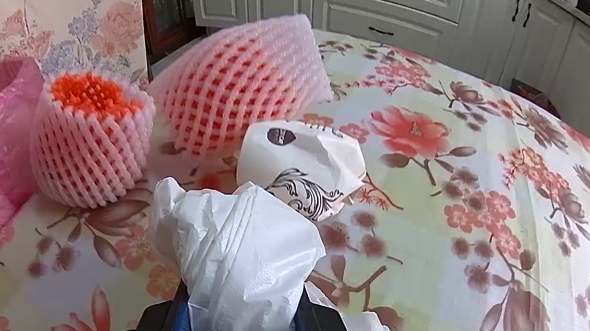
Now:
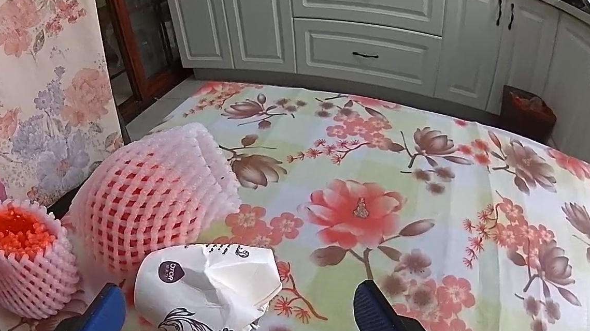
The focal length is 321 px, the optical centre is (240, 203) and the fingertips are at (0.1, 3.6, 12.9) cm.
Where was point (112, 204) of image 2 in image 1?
[218, 73]
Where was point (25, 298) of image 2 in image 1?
[89, 176]
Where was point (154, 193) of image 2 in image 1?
[263, 67]
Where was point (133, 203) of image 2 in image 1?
[241, 74]
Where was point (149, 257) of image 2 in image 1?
[254, 125]
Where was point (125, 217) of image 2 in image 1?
[229, 87]
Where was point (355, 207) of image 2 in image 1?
[410, 127]
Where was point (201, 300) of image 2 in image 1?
[312, 162]
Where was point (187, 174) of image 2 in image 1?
[298, 53]
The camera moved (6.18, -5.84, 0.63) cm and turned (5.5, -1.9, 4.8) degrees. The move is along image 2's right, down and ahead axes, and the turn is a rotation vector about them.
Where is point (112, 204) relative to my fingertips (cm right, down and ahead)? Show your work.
In image 1: (218, 73)
Lens distortion: small
Corrected for the turn = (218, 73) rotated by (-5.5, 1.9, -4.8) degrees = (220, 110)
Parallax in x = 220 - 112 = 108 px
Pixels from centre = 220 - 240 = -20 px
Depth = (focal length · move right - pixels from centre · move ahead) / parallax = (321 · 6.18 - (-20) · 0.63) / 108 = (1983.78 - (-12.6)) / 108 = 1996.38 / 108 = 18.5 cm
Right of the camera ≈ -7.8 cm
Down from the camera ≈ 0.0 cm
From the fingertips = (right, down, depth) - fingertips = (-7.8, 0.0, 18.5) - (0.1, 3.6, 12.9) = (-7.9, -3.6, 5.6) cm
Between the fingers? no
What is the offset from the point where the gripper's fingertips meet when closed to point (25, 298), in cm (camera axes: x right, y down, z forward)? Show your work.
In image 1: (89, 176)
Lens distortion: too large to triangulate
Depth ≈ 18.0 cm
Right of the camera ≈ -15.0 cm
Down from the camera ≈ 6.7 cm
From the fingertips = (right, down, depth) - fingertips = (-15.0, 6.7, 18.0) - (0.1, 3.6, 12.9) = (-15.1, 3.1, 5.1) cm
Between the fingers? no
